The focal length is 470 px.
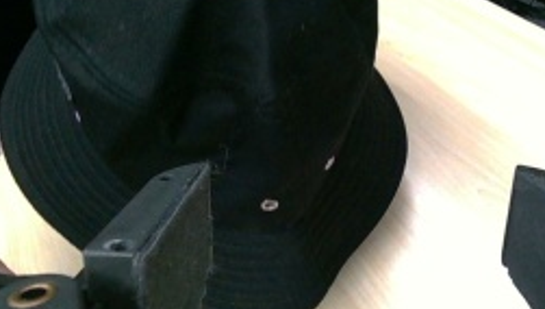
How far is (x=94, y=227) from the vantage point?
286 mm

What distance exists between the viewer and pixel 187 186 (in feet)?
0.295

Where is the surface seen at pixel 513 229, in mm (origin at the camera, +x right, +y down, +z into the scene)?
(50, 16, 93)

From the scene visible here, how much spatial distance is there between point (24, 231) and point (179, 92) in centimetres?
32.1

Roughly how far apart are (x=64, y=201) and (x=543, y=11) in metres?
1.535

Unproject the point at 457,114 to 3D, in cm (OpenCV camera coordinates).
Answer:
(15.9, -3.5, 39.4)

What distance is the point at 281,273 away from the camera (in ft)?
0.857

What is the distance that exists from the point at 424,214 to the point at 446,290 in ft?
0.198

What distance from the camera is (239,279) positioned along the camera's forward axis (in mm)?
266

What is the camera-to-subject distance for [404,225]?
0.347 meters

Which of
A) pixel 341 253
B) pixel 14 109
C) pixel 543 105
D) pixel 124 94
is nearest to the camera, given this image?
pixel 124 94

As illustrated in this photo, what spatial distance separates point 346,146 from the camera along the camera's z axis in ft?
0.948

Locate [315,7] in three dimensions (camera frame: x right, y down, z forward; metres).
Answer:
(0.018, -0.061, 0.196)

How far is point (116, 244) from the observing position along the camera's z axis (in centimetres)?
7.1

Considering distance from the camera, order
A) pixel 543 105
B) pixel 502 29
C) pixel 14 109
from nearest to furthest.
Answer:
pixel 14 109 < pixel 543 105 < pixel 502 29

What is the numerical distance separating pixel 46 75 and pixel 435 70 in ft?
1.051

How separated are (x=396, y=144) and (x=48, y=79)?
230 mm

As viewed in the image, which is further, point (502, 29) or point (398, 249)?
point (502, 29)

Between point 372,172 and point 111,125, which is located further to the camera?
point 372,172

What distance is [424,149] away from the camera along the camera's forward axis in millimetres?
382

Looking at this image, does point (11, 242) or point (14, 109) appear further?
point (11, 242)

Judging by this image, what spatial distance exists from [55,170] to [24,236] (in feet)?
0.640

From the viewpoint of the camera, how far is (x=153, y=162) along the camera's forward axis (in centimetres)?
23.5
